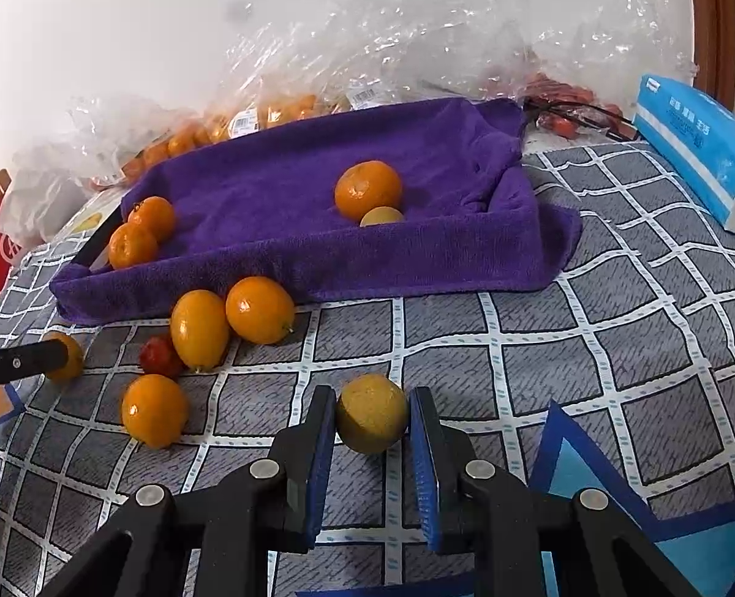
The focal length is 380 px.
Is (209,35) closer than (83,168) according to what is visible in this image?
No

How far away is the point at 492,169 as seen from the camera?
0.652 ft

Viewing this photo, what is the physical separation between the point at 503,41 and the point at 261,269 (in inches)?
11.63

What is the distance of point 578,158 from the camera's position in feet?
0.820

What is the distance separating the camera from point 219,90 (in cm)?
42.3

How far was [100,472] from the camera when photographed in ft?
0.440

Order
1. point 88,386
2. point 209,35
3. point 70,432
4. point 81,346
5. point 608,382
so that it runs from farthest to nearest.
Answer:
point 209,35 → point 81,346 → point 88,386 → point 70,432 → point 608,382

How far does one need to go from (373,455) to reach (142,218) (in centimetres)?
25.0

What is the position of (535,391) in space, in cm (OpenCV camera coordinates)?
(6.4, 3.6, 13.2)

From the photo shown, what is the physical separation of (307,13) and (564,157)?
0.331 meters

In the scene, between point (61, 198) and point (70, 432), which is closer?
point (70, 432)

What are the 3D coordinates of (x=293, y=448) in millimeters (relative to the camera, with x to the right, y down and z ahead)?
(-18, 37, 87)

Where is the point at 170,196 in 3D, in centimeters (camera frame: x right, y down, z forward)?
(-20.3, -10.6, 34.1)

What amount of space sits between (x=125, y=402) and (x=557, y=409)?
18.0cm

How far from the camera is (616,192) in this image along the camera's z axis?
8.34 inches

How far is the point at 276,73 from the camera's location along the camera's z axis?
393mm

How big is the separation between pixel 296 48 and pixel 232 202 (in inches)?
9.24

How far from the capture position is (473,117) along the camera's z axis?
0.853ft

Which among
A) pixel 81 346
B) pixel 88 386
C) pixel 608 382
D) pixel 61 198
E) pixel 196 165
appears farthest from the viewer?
pixel 61 198

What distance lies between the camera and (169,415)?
0.459 feet

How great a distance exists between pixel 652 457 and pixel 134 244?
1.031 feet

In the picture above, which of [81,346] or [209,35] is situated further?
[209,35]

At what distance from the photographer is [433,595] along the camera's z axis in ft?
0.280
